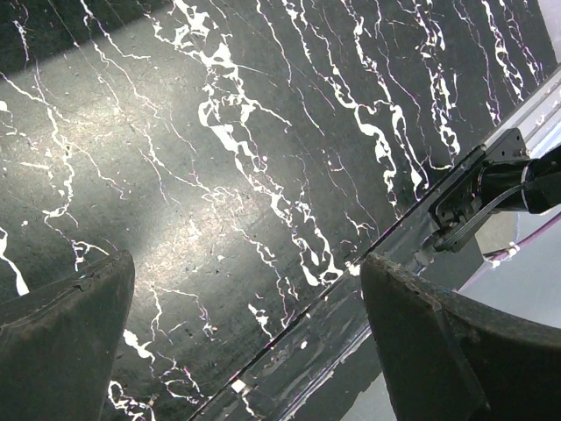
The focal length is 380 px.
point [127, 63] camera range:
28.7cm
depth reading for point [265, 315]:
35.2cm
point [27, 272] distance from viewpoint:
25.4cm
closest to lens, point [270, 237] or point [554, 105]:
Point [270, 237]
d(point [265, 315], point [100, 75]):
24.6cm
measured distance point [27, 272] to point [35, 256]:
1.2cm
